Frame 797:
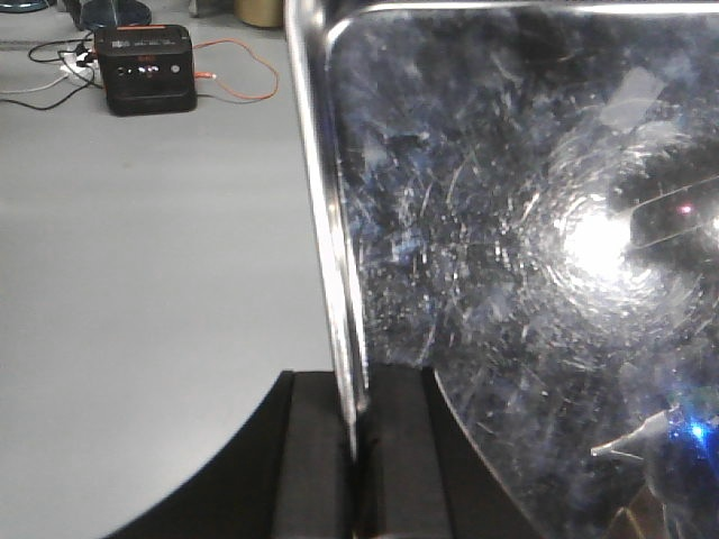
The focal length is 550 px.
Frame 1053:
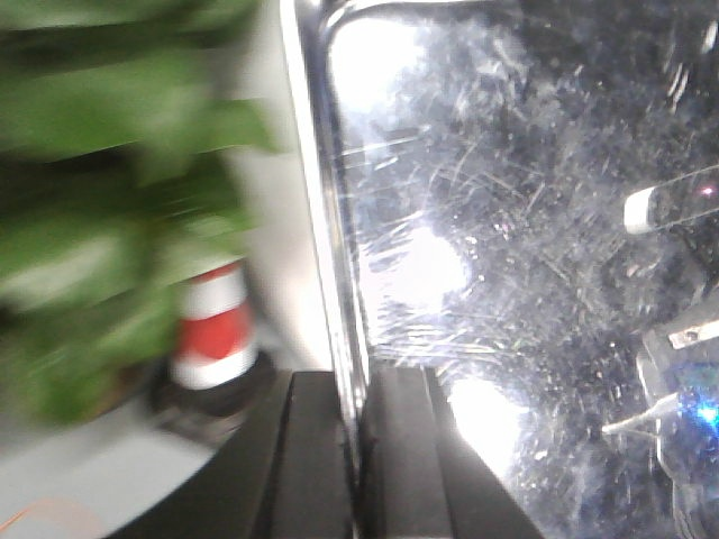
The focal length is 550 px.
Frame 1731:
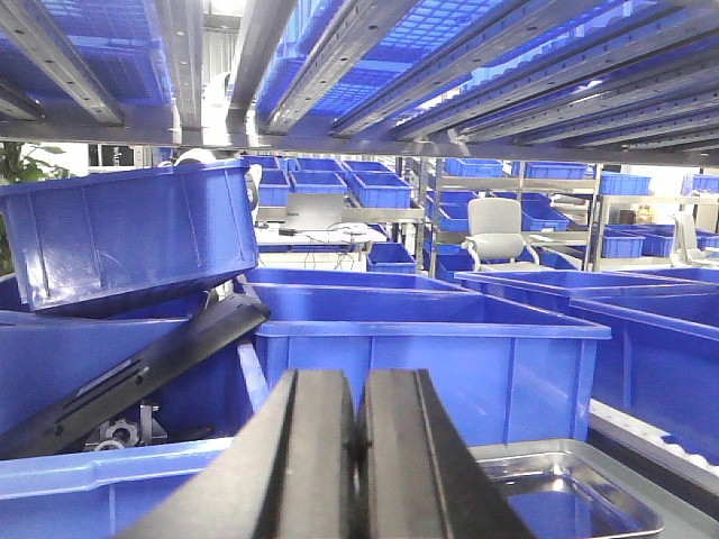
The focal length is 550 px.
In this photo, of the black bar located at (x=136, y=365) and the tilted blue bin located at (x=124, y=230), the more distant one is the tilted blue bin.
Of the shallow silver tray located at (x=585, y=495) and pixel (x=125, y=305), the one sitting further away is pixel (x=125, y=305).
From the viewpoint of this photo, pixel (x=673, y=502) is 0.587 m away.
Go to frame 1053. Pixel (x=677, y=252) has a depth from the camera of 0.193 m.
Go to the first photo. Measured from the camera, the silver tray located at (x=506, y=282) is 0.159 m away.
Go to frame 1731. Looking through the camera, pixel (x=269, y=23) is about 0.644 m away.
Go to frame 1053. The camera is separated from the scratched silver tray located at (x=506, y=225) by 0.169 m.
